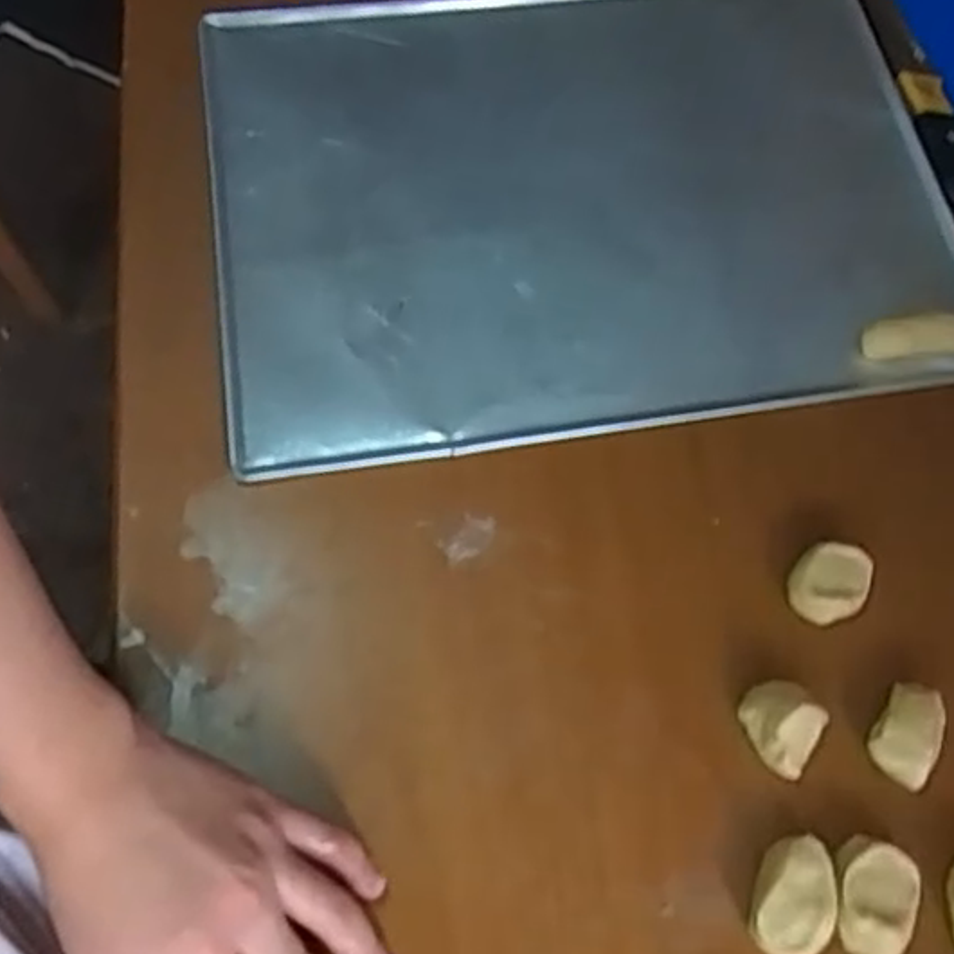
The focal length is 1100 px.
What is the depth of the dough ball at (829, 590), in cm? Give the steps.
Opposite edges: (785, 584), (872, 584)
Real size ≈ 4.4 cm
Size in pixels = 872 - 785 = 87 px
Distance = focal length × real size / size in pixels = 1100 × 4.4 / 87 = 55.6 cm
